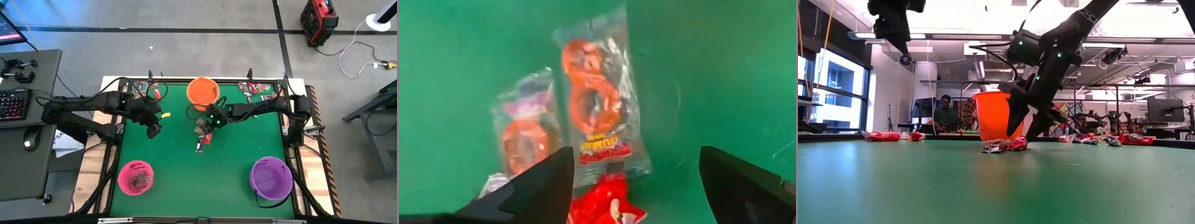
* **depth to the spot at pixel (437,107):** 16.6cm.
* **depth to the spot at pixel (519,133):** 14.0cm.
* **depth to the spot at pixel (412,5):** 17.7cm.
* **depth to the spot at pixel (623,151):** 12.0cm.
